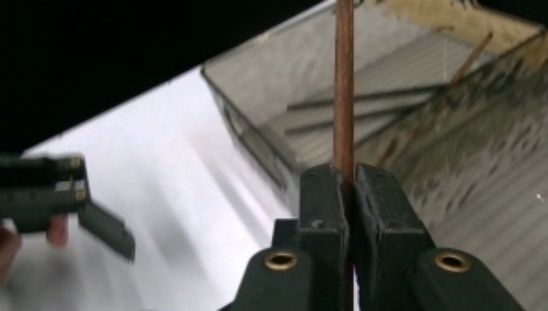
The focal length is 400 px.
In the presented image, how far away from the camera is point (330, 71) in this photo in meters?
0.375

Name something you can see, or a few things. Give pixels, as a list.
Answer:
- chopstick (341, 56)

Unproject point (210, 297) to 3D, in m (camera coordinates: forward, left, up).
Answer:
(0.257, 0.040, -0.090)

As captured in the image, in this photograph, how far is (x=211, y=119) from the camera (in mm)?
395

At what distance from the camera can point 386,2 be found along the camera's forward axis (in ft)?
1.201

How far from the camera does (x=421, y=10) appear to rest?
1.282 feet

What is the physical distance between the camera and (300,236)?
72 millimetres

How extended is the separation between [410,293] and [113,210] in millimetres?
312

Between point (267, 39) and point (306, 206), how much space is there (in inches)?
10.67

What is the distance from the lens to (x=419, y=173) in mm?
208

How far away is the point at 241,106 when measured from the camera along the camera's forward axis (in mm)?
350

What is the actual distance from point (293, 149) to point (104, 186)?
0.562 ft

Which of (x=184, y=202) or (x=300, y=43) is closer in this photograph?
(x=184, y=202)

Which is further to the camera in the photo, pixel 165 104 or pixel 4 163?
pixel 165 104

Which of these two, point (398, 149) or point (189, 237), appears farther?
point (189, 237)

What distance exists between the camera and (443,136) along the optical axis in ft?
0.669

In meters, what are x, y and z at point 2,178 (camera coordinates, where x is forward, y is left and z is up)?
(0.238, 0.153, -0.013)

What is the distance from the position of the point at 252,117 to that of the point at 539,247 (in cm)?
23.8
